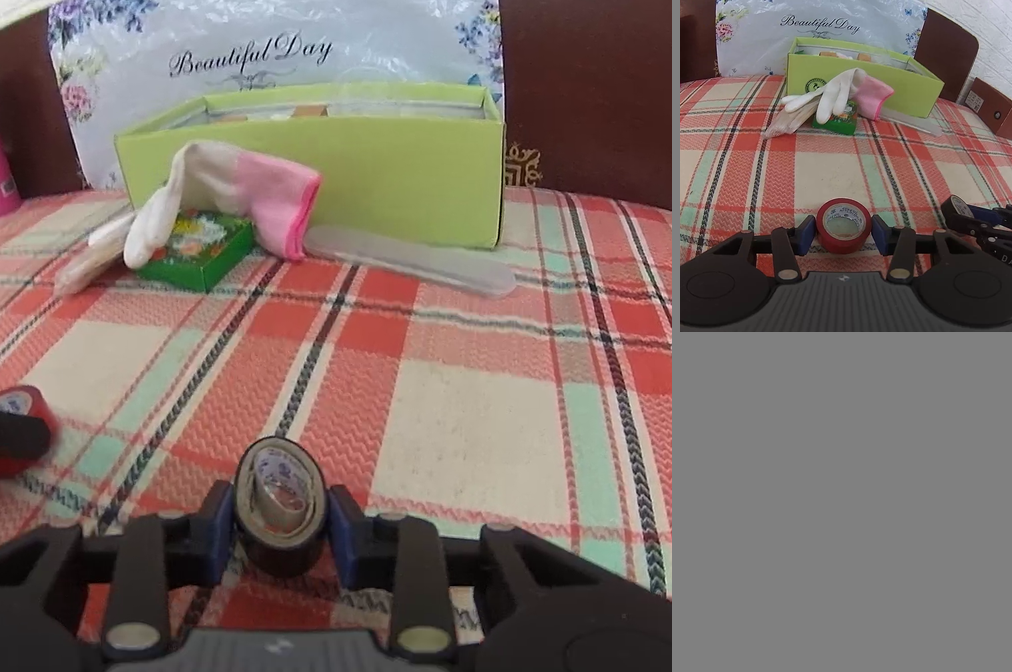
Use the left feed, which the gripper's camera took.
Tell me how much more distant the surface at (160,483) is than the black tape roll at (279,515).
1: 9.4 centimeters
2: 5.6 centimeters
2: 5.6 centimeters
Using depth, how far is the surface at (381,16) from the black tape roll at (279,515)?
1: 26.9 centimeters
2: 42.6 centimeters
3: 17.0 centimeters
2: 42.6 centimeters
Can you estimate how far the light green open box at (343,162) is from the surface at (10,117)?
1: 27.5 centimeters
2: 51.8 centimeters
2: 51.8 centimeters
